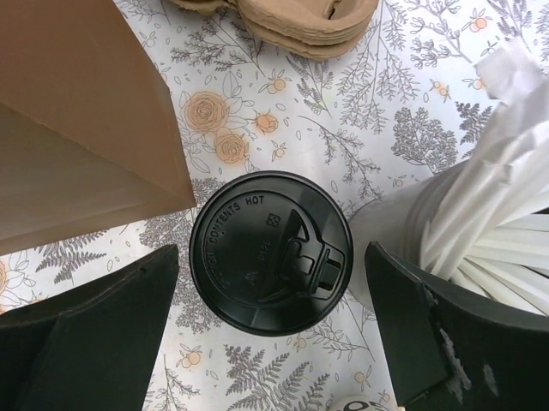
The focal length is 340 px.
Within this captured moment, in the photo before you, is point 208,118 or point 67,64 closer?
point 67,64

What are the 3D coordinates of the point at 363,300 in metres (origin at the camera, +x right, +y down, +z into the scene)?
(0.070, 0.072, 0.265)

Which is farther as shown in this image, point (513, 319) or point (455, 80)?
point (455, 80)

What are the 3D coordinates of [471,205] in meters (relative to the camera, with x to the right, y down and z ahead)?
(0.071, -0.001, 0.121)

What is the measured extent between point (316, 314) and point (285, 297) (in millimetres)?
18

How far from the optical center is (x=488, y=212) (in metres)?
0.129

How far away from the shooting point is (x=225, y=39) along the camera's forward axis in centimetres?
31.1

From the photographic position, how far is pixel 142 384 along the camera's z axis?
4.35 inches

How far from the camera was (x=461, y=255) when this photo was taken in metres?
0.176

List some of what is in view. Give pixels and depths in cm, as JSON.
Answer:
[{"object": "takeout coffee", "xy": [270, 251], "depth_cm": 17.4}]

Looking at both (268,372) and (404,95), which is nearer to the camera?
(268,372)

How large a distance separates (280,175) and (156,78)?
0.152 meters

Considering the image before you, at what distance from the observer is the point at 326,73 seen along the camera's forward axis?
309mm

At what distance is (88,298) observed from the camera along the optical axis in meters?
0.086

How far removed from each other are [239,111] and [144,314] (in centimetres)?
22.9

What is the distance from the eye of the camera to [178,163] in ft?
0.863

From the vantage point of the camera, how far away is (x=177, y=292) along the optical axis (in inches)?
11.25

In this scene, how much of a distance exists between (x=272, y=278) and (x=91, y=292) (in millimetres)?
96
